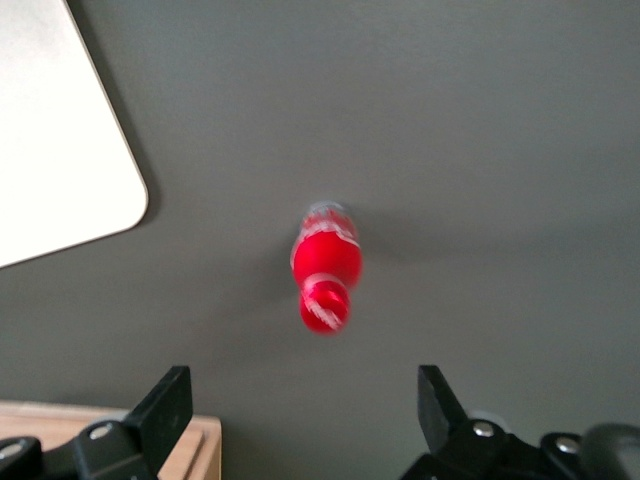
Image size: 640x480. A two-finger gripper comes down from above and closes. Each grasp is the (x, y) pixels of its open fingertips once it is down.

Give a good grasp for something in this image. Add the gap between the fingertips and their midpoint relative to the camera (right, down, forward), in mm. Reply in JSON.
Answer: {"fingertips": [[285, 313], [362, 264]], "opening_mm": 58, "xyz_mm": [-1, 30, 237]}

